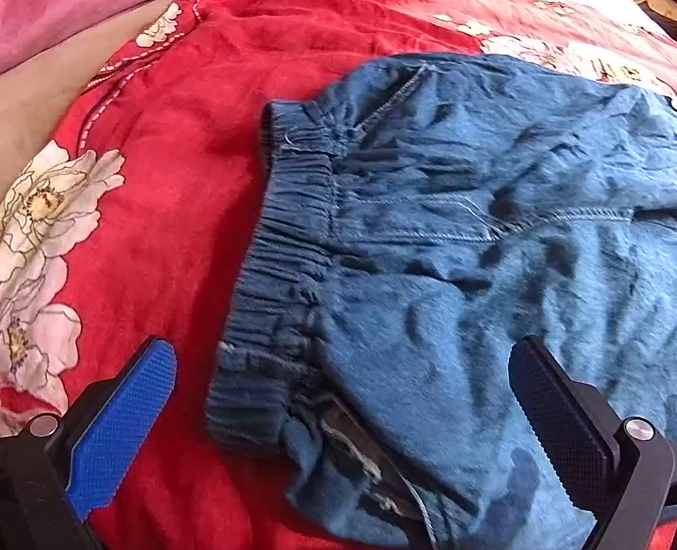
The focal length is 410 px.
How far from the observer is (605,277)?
0.638 ft

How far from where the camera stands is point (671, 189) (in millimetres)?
218

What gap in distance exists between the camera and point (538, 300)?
0.184m

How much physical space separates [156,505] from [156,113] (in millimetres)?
249

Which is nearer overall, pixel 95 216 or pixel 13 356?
pixel 13 356

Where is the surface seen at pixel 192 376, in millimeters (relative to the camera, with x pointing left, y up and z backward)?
(64, -46, -171)

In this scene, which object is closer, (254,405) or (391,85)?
(254,405)

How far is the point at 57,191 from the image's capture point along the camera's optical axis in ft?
0.727

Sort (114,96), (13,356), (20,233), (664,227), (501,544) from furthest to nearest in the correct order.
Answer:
(114,96)
(664,227)
(20,233)
(13,356)
(501,544)

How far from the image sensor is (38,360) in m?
0.159

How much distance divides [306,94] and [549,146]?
0.574ft

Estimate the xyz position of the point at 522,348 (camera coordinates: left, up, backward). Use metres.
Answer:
(-0.048, -0.020, -0.100)

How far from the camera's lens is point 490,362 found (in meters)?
0.171

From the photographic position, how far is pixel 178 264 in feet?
0.642

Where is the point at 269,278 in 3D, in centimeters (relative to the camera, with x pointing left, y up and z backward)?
(2.9, -0.2, -17.3)

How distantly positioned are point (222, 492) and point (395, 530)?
0.071m

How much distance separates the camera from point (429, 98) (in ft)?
0.813

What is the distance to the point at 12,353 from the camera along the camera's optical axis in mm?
157

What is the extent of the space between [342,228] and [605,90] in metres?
0.311

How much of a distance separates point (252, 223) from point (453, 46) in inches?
10.16

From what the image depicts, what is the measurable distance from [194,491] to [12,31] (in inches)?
18.72

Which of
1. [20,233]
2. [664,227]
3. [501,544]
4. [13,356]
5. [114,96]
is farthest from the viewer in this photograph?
[114,96]

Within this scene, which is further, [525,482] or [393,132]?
[393,132]
